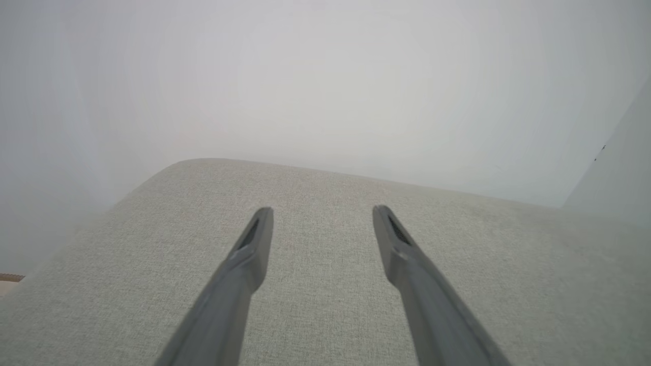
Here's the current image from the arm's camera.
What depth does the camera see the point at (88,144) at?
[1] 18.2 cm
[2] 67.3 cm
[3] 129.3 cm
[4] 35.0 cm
2
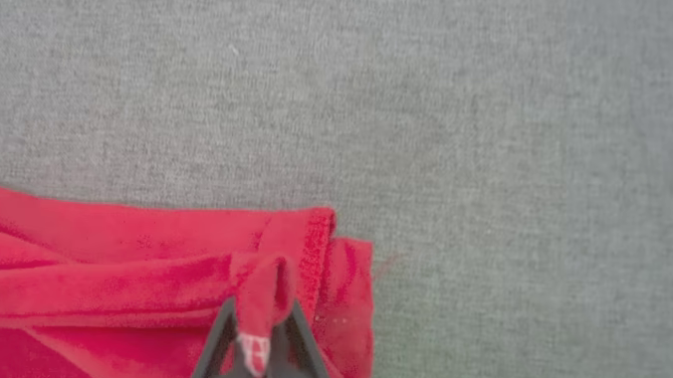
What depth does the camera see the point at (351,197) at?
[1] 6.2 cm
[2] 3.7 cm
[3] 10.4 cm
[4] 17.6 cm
4
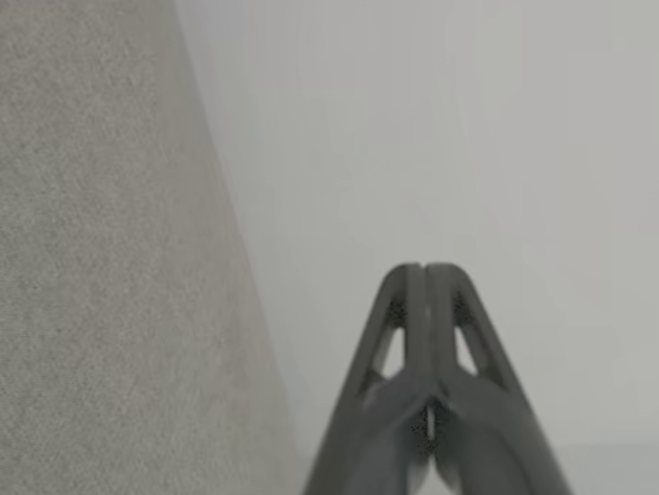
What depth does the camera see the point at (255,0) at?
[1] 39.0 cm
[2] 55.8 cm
2
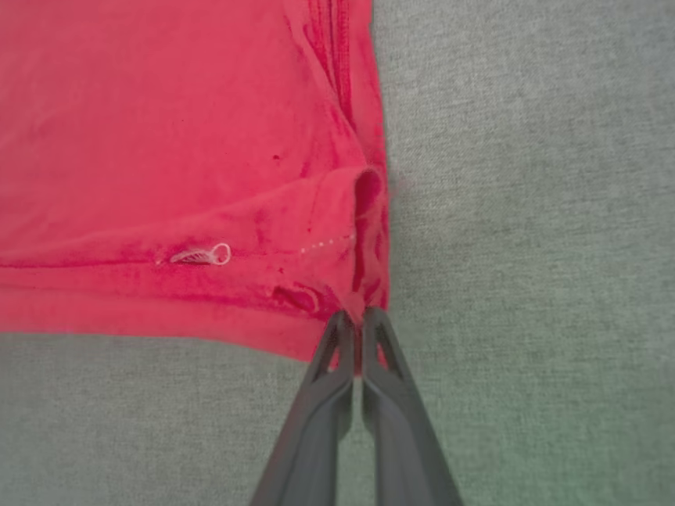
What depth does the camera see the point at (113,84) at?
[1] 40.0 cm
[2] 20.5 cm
2
